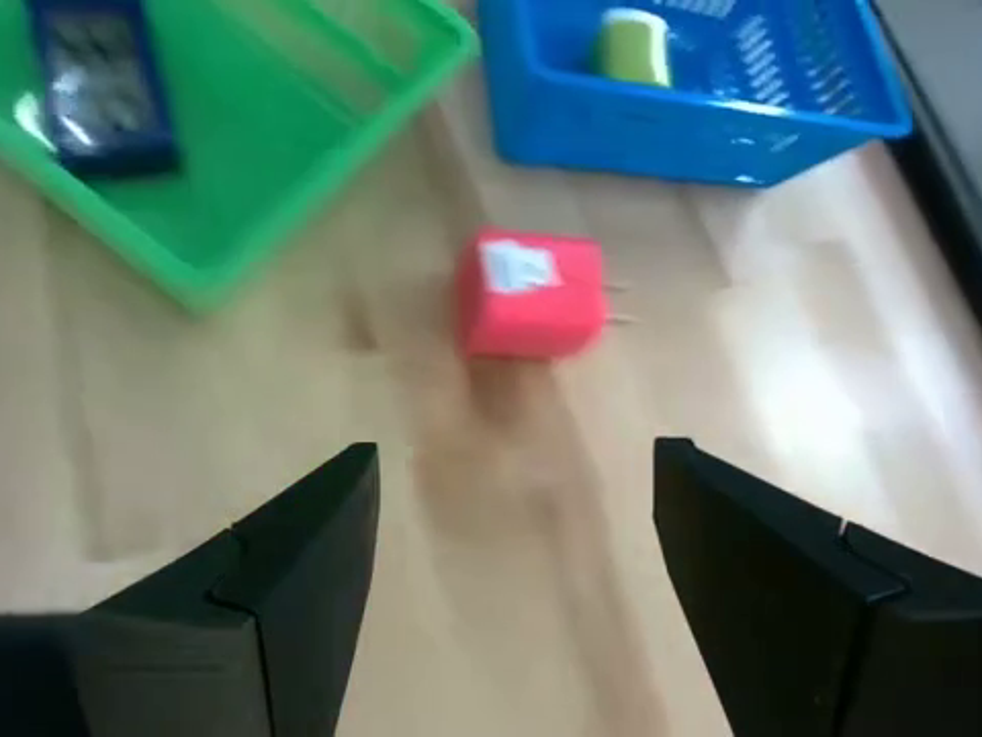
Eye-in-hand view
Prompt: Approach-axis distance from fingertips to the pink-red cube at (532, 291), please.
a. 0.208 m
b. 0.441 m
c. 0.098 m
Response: c. 0.098 m

